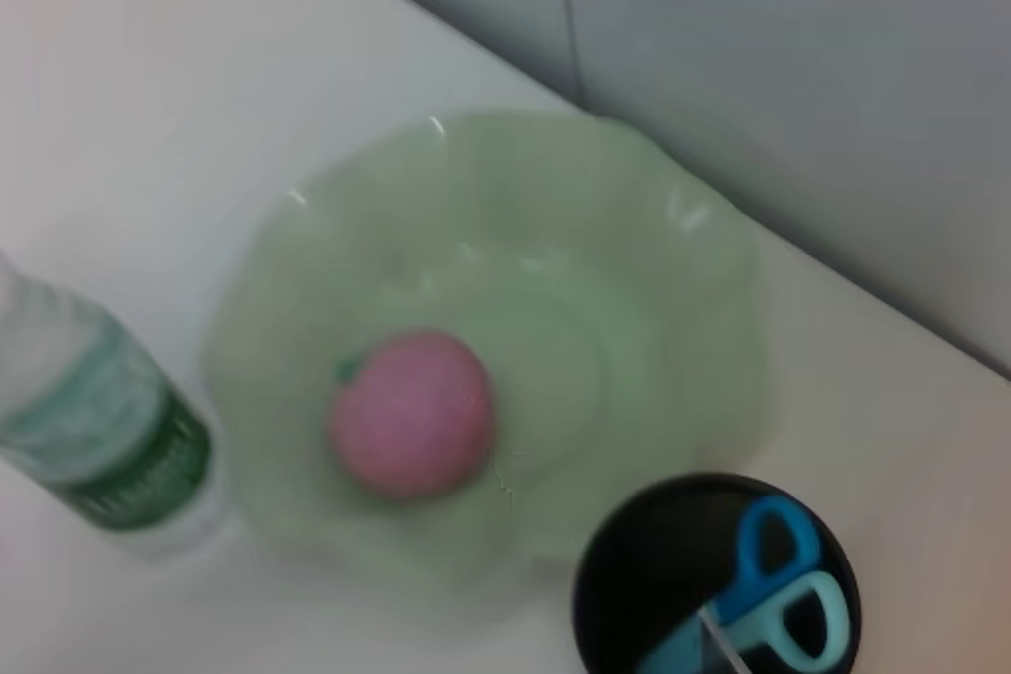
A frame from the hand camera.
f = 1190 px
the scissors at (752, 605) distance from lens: 36.4 cm
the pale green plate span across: 21.2 cm
